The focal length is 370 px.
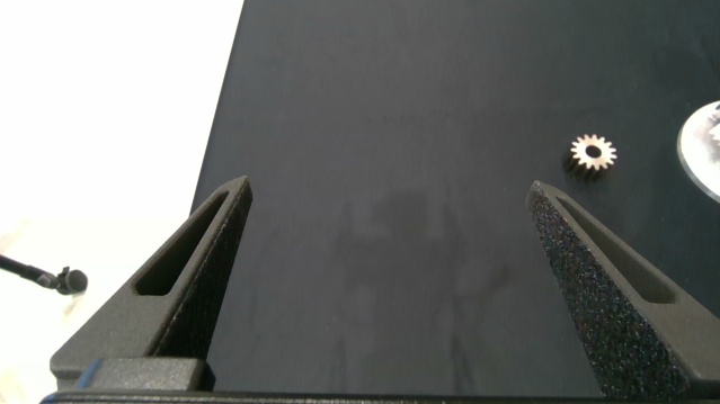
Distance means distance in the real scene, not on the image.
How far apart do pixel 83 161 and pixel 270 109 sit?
0.861 feet

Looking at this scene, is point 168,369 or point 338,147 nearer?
point 168,369

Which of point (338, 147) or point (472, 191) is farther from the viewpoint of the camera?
point (338, 147)

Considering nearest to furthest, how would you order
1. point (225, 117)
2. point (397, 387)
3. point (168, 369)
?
point (168, 369) → point (397, 387) → point (225, 117)

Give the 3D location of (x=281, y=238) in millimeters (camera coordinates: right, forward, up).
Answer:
(-86, 401, -40)

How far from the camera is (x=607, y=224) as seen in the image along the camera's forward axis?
0.362m

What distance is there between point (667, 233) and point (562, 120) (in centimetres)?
15.6

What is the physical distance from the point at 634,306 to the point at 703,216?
0.392 metres

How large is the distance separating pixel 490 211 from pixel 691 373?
12.93 inches

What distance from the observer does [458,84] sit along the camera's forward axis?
1.513 feet

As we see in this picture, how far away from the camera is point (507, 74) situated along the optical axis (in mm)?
459

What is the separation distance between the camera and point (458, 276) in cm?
35.9

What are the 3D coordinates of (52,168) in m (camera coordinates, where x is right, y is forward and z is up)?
(-0.417, 0.490, 0.046)

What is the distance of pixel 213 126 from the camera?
48.1 centimetres

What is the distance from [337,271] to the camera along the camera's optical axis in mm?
376

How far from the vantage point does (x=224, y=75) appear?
519 millimetres

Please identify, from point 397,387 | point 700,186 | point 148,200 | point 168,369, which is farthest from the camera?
point 148,200

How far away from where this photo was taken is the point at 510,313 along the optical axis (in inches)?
13.30

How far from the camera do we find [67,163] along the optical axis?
1.605 feet

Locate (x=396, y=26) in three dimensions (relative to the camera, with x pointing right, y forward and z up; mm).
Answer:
(52, 520, 251)

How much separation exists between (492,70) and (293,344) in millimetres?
402

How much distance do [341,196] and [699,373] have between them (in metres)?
0.359

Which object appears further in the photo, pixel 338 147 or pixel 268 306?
pixel 338 147
